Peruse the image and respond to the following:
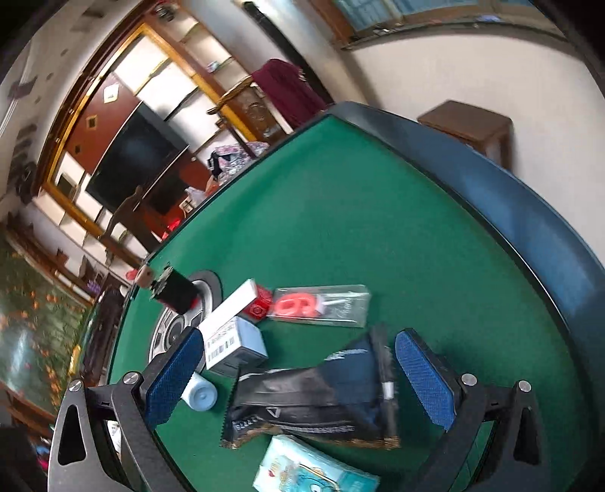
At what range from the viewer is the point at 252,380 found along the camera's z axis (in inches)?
5.83

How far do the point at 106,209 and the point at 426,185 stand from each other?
10.084 feet

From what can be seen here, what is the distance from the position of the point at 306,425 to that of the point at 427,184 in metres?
0.22

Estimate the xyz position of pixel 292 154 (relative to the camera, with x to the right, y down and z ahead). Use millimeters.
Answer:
(-12, -217, 439)

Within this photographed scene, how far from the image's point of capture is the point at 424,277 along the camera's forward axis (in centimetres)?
15.0

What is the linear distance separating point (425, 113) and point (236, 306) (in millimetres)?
1086

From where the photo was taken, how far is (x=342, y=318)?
0.538 ft

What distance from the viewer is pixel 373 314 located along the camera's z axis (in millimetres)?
159

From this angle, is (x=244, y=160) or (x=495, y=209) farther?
(x=244, y=160)

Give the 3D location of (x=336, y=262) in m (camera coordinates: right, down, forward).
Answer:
(0.034, 0.001, 0.210)

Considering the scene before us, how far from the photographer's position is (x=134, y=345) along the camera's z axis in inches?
15.81

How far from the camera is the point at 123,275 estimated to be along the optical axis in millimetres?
2589

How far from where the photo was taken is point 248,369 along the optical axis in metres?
0.17

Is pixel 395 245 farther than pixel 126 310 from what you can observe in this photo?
No

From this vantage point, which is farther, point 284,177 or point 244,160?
point 244,160

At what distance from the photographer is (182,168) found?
1.95 m

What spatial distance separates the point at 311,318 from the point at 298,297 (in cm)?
2.3

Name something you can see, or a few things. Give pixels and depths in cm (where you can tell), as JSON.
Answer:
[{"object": "barcode box", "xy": [235, 344], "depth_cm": 17.2}, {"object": "light blue packet", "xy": [310, 469]}, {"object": "black-and-blue pouch", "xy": [321, 394], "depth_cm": 11.3}]
